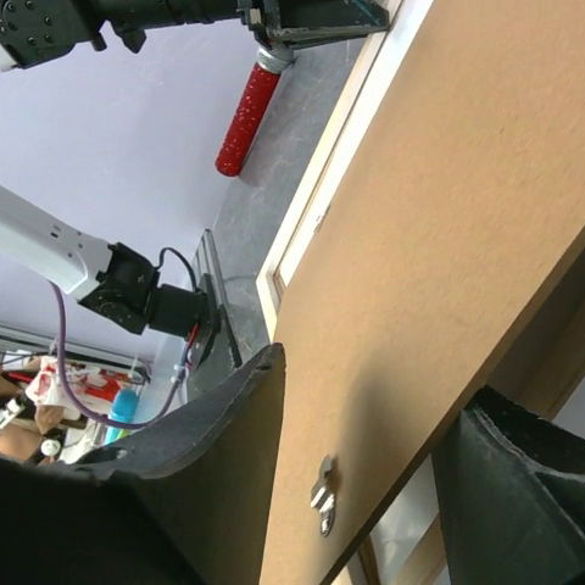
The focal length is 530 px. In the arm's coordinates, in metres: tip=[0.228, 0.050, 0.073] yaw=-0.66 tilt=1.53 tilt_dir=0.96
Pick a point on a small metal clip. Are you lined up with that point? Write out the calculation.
Small metal clip: at (322, 496)
Spot straight below the gripper: (376, 362)
Offset right in the image ≈ -0.024 m
Offset up in the image ≈ -0.033 m
Image right, in the arm's axes = (cos(yaw), sin(yaw)) = (cos(-0.66), sin(-0.66)) = (0.790, -0.613)
Image up, in the arm's axes = (-sin(yaw), cos(yaw)) = (0.613, 0.790)
Move = offset right * image right + offset up * image up = -0.024 * (0.790, -0.613) + (-0.033) * (0.613, 0.790) = (-0.039, -0.011) m
New position = tip + move = (0.228, 0.050) + (-0.039, -0.011) = (0.189, 0.039) m
Length of the move = sqrt((-0.039)^2 + (-0.011)^2) = 0.041 m
Lined up (within 0.02 m)? 0.041 >= 0.02, so no
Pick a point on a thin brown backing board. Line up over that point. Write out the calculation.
Thin brown backing board: at (540, 96)
Spot straight below the gripper: (376, 362)
Offset right in the image ≈ 0.072 m
Offset up in the image ≈ 0.039 m
Image right, in the arm's axes = (cos(yaw), sin(yaw)) = (cos(-0.66), sin(-0.66)) = (0.790, -0.613)
Image up, in the arm's axes = (-sin(yaw), cos(yaw)) = (0.613, 0.790)
Move = offset right * image right + offset up * image up = 0.072 * (0.790, -0.613) + 0.039 * (0.613, 0.790) = (0.081, -0.013) m
New position = tip + move = (0.228, 0.050) + (0.081, -0.013) = (0.309, 0.037) m
Length of the move = sqrt(0.081^2 + (-0.013)^2) = 0.082 m
Lined up before moving (within 0.02 m)? 0.082 >= 0.02, so no
